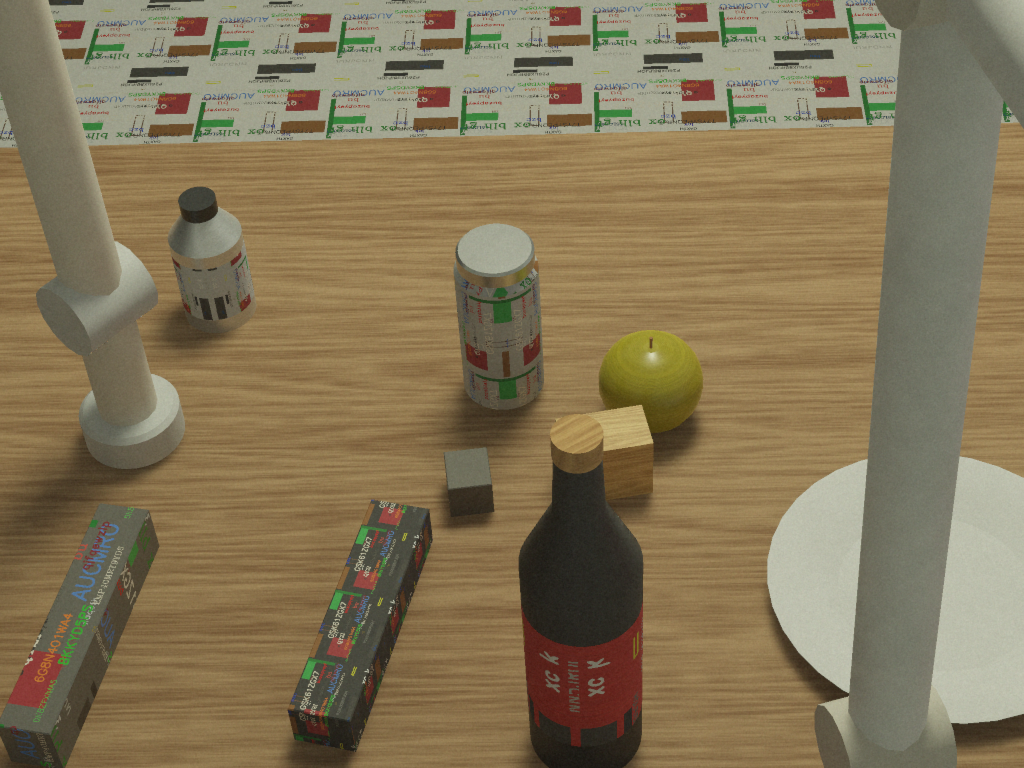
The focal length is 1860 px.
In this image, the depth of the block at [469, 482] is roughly 4.5 feet.
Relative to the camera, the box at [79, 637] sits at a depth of 4.2 feet.
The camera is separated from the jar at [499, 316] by 4.6 feet.
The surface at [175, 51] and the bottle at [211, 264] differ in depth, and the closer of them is the bottle at [211, 264].
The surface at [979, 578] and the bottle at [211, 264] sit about 2.1 feet from each other.
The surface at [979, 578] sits 4.4 feet from the camera.
